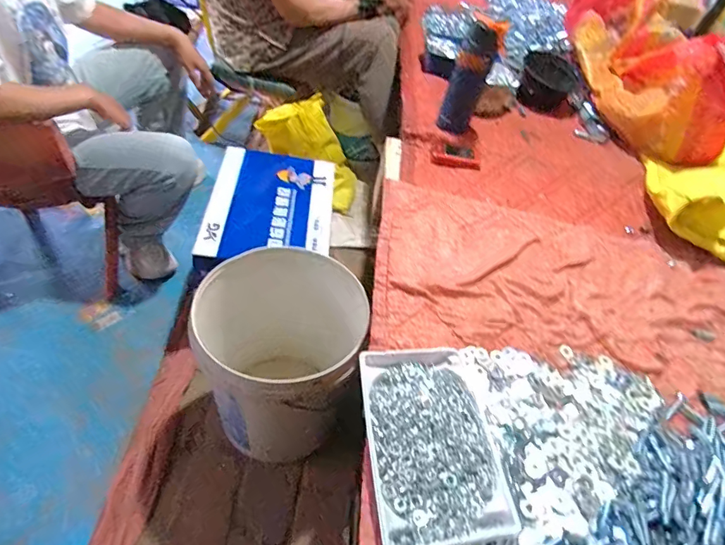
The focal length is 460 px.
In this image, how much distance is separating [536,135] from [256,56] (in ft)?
2.682

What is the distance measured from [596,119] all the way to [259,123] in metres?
0.931

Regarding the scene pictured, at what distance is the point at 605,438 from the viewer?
1.952ft

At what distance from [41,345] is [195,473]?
1.516 feet

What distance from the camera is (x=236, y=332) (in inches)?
39.94

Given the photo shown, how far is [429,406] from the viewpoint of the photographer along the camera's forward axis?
1.908 ft

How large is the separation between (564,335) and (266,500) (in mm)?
654

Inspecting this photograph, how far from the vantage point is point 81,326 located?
3.564 feet

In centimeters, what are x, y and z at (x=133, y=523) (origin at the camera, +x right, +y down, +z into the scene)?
(-41.8, 45.9, 84.8)

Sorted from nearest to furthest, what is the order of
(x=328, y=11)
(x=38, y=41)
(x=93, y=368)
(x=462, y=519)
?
1. (x=462, y=519)
2. (x=38, y=41)
3. (x=93, y=368)
4. (x=328, y=11)

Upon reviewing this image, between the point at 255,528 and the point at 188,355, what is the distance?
398mm

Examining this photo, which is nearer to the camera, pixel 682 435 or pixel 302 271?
pixel 682 435

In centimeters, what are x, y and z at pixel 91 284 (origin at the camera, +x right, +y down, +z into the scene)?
(-66.8, 3.0, 115.6)

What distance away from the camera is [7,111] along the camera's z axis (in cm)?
77.8

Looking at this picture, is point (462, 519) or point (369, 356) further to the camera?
point (369, 356)

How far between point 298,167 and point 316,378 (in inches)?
25.61

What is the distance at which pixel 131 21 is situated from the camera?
1063 millimetres

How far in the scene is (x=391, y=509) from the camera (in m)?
0.507

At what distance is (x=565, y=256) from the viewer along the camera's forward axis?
2.701 feet

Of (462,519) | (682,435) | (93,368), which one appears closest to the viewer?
(462,519)

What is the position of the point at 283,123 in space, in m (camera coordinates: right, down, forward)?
(-0.229, -0.432, 1.366)

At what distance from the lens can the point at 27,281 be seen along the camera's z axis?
3.724 feet

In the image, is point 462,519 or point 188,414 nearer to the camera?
point 462,519
